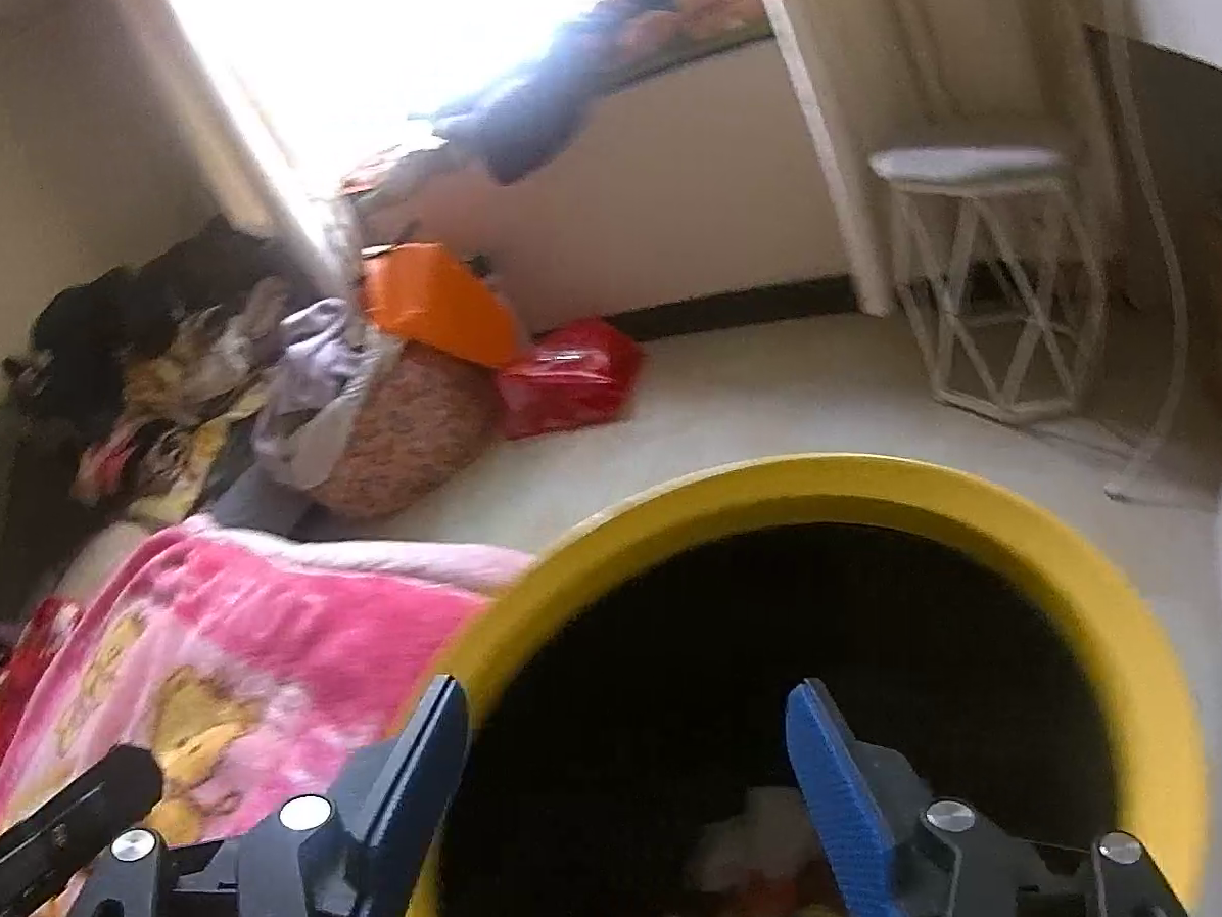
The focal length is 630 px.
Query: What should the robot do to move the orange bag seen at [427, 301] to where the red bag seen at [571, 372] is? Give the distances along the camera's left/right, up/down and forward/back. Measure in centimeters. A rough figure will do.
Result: right: 34, then down: 18, then forward: 6
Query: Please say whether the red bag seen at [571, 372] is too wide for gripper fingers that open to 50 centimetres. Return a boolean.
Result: False
